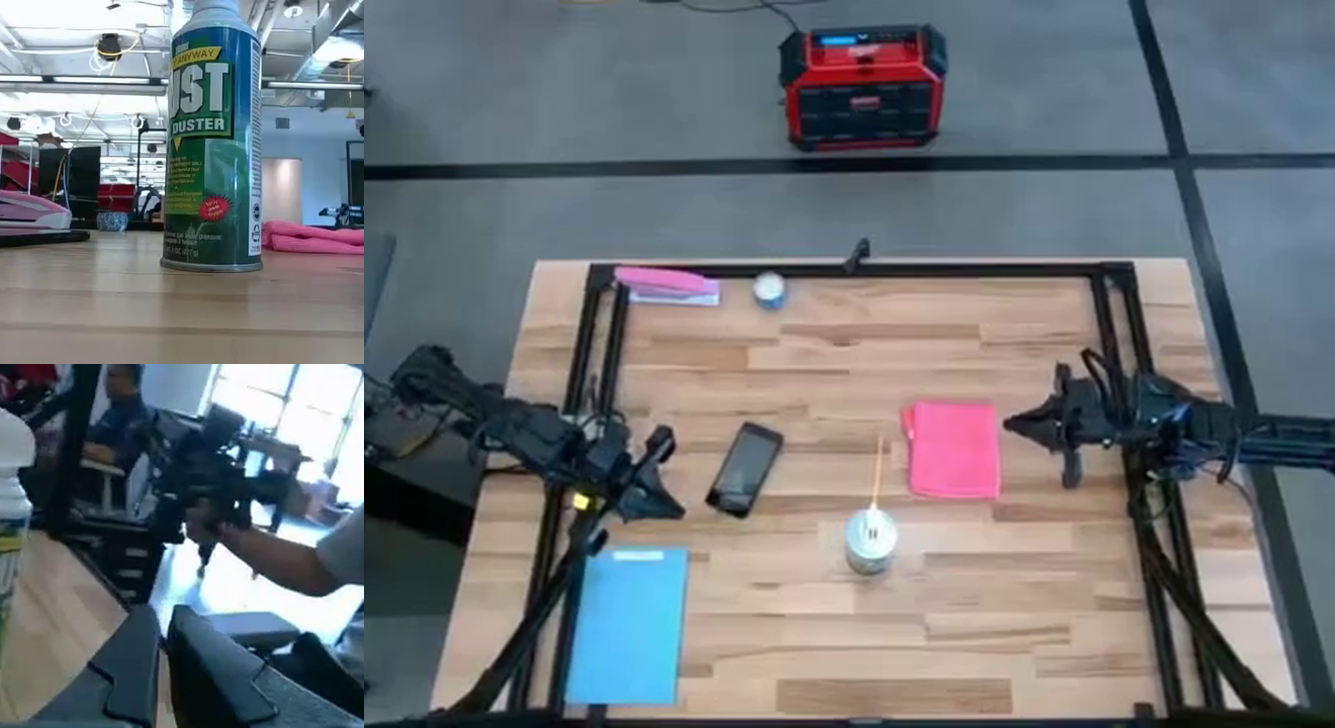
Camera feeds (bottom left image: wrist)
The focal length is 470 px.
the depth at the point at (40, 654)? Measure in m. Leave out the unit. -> 0.396
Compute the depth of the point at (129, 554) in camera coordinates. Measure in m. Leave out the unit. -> 0.831
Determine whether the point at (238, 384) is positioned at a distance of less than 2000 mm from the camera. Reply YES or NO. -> NO
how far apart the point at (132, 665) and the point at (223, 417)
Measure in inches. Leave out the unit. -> 28.2
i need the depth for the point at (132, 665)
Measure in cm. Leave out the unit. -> 7.2
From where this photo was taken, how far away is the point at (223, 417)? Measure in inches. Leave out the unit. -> 29.6
